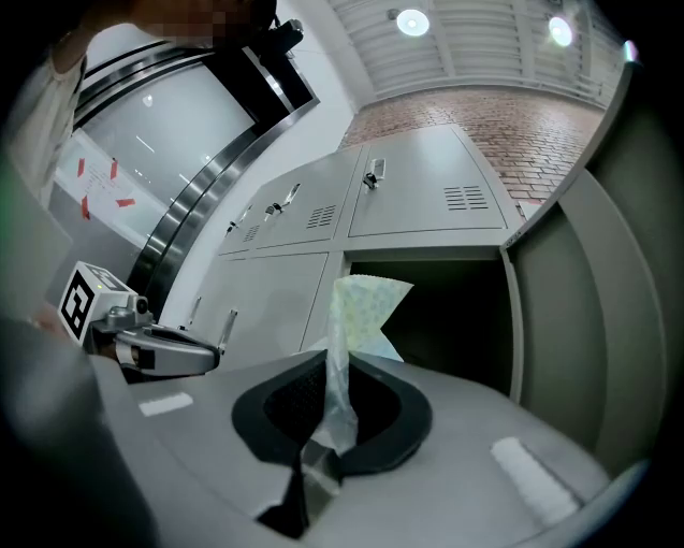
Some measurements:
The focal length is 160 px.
what depth is the point at [263, 159] at
around 75.5 cm
what depth is the point at [235, 363] at
around 26.8 cm
what depth is the point at [465, 181] at
around 23.4 cm
what depth is the point at [272, 317] at
around 28.3 cm
what depth is the point at [292, 193] at
around 48.9 cm
what depth is the point at [336, 211] at
around 34.5 cm
The point at [197, 288] is less than 30 cm from camera, true? Yes or no?
no
